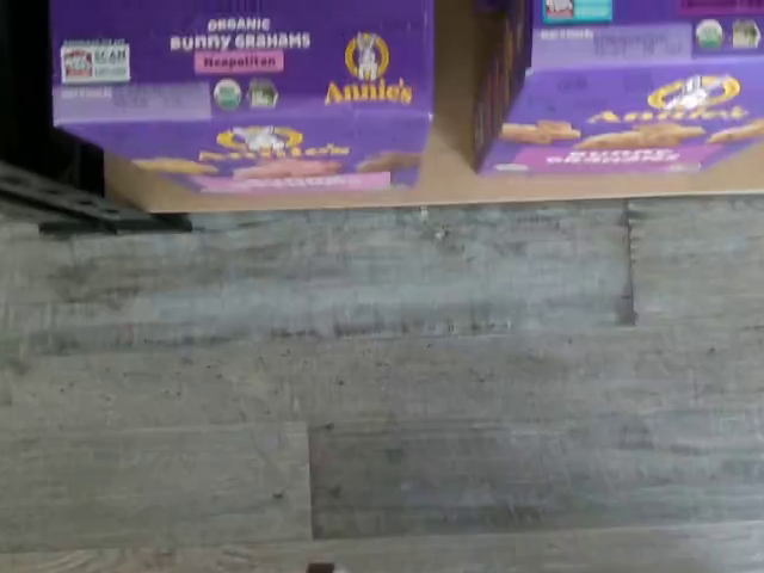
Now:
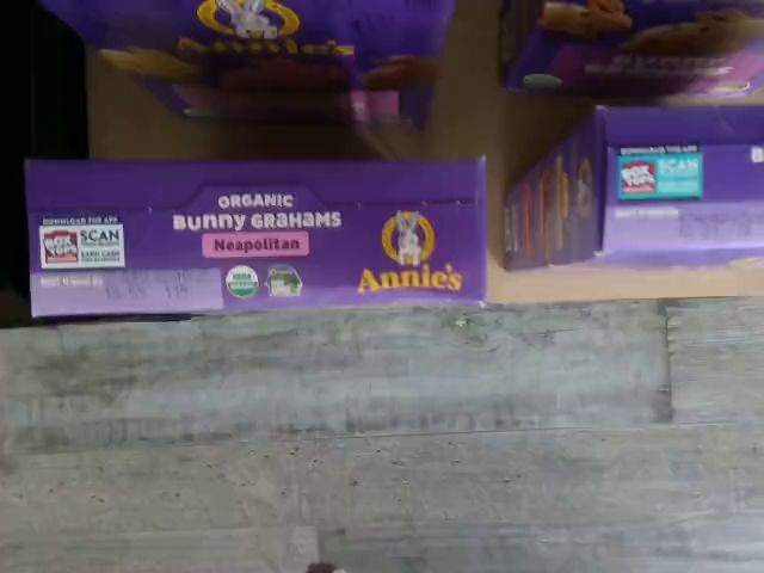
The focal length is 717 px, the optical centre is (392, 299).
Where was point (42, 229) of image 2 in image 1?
[63, 49]
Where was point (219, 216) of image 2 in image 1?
[208, 37]
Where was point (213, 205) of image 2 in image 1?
[203, 28]
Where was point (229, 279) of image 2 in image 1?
[217, 92]
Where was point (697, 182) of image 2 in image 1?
[608, 7]
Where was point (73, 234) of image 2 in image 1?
[88, 53]
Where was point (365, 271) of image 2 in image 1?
[331, 85]
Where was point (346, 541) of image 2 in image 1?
[334, 435]
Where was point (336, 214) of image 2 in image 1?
[306, 35]
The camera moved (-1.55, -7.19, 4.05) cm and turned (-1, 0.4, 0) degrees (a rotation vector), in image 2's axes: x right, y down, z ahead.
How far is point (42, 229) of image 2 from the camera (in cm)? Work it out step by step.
Same point in image 1: (63, 49)
Lens distortion: small
Without the rotation = (63, 49) rotated by (1, -0.4, 0) degrees = (55, 34)
Parallax in y = 34 − 229 = -195 px
Pixels from centre = 34 − 299 = -265 px
Depth = (focal length × move down − pixels from centre × move ahead) / parallax = (717 × (-7.19) − (-265) × 4.05) / (-195) = (-5155.23 − (-1073.25)) / (-195) = -4081.98 / (-195) = 20.9 cm
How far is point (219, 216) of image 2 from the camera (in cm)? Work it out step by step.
Same point in image 1: (208, 37)
Lens distortion: small
Without the rotation = (208, 37) rotated by (1, -0.4, 0) degrees = (201, 22)
Parallax in y = 22 − 216 = -194 px
Pixels from centre = 22 − 299 = -277 px
Depth = (focal length × move down − pixels from centre × move ahead) / parallax = (717 × (-7.19) − (-277) × 4.05) / (-194) = (-5155.23 − (-1121.85)) / (-194) = -4033.38 / (-194) = 20.8 cm
